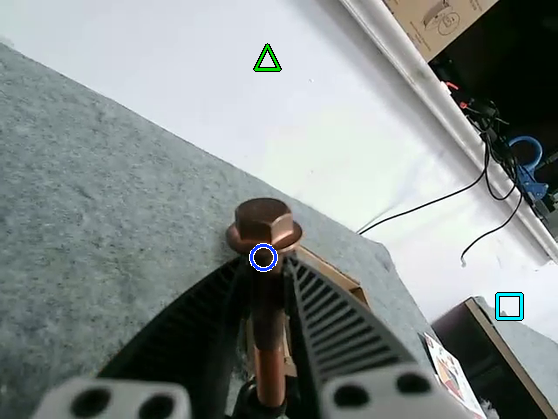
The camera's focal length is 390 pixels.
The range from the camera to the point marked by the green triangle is 0.46 m.
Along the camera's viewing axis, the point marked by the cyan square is 1.26 m out.
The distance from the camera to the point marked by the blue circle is 0.11 m.
